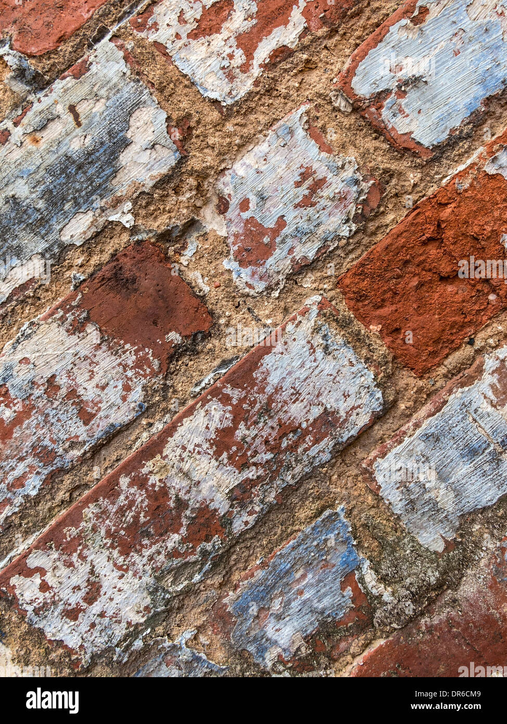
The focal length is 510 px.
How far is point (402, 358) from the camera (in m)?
0.280
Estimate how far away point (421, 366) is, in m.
0.281
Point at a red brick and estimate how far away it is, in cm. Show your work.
Position in the image: (289, 204)
Endpoints: (236, 282), (328, 146)
Size in pixels = √((328 - 236)² + (282 - 146)²) = 164 px
True size ≈ 8.9 cm
Distance from the camera = focal length · true size / size in pixels = 510 · 8.9 / 164 = 27.7 cm
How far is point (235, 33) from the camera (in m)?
0.266
